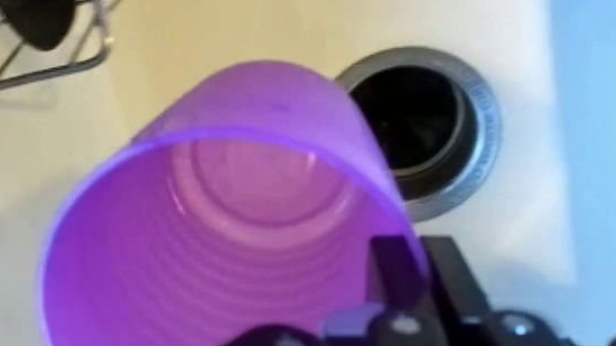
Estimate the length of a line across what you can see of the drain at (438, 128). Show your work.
Actual size ≈ 10.5 cm
Endpoints: (394, 48), (474, 193)
Size in pixels = √((474 − 394)² + (193 − 48)²) = 166 px
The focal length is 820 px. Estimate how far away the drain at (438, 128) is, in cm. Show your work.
Distance = focal length × actual size ÷ size in pixels = 820 × 10.5 ÷ 166 = 51.9 cm
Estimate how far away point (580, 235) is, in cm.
51.2
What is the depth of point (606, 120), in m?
0.48
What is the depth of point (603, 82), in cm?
47.2
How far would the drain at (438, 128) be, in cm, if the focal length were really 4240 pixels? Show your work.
Distance = focal length × actual size ÷ size in pixels = 4240 × 10.5 ÷ 166 = 268.2 cm
